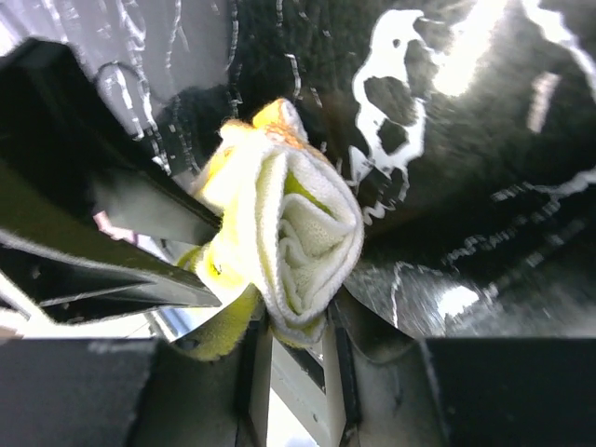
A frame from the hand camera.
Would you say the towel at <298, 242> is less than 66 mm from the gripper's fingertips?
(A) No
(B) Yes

B

